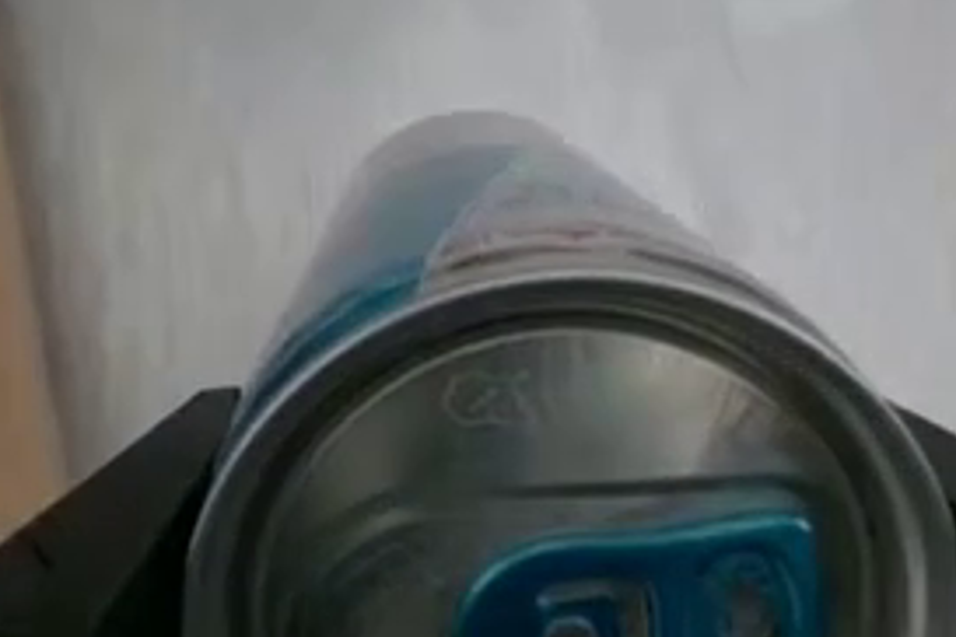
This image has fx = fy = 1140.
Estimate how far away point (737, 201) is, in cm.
32.9
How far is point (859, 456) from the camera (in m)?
0.075
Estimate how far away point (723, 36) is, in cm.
33.5
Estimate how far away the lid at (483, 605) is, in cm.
7.5
